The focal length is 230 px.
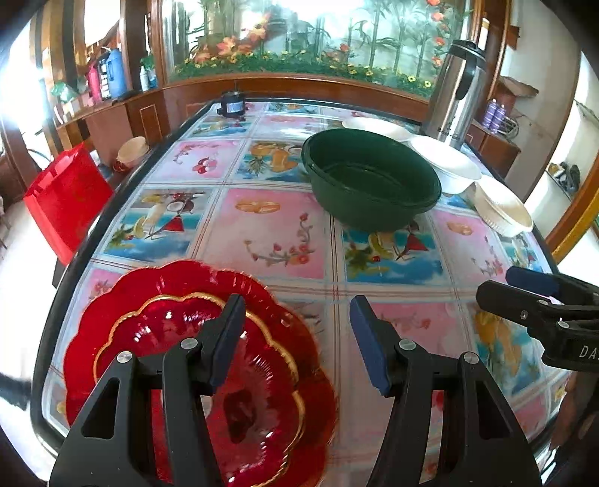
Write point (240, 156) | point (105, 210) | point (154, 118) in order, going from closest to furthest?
point (105, 210) < point (240, 156) < point (154, 118)

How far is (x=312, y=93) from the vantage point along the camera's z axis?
1037mm

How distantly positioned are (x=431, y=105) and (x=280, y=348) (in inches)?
23.88

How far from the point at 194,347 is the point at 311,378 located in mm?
81

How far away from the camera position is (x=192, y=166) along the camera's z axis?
32.5 centimetres

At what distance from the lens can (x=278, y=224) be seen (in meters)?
0.254

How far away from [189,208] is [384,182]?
27.2 centimetres

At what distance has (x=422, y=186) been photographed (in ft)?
0.864

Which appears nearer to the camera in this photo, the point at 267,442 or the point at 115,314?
the point at 267,442

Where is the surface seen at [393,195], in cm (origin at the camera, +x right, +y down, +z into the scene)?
(13.7, -7.1, 30.2)

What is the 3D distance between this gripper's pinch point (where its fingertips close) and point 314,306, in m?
0.069

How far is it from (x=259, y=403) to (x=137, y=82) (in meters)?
1.598

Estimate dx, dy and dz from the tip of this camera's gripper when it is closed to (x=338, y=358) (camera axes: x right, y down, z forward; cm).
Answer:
(3.3, 5.5, 3.7)

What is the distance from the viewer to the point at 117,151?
1058 mm

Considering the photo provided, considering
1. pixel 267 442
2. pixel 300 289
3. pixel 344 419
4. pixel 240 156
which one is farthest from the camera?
pixel 240 156

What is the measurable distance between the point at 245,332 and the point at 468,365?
0.139 metres

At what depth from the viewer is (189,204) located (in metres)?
0.267

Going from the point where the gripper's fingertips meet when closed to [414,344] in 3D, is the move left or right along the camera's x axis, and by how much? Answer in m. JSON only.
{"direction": "right", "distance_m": 0.045}

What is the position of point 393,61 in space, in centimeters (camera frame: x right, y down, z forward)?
(54.8, -103.9, 91.1)

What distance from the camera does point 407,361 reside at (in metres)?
0.066

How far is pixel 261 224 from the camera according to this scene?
25.4cm

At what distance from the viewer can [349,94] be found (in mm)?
1029

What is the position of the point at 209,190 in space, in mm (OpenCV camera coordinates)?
(-116, -74, 286)

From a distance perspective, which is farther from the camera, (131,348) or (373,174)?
(373,174)

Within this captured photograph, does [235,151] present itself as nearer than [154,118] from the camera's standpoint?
Yes

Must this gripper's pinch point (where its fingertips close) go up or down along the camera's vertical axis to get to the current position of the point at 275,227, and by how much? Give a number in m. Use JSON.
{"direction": "up", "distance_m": 0.055}

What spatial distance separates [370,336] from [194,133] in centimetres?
48.3
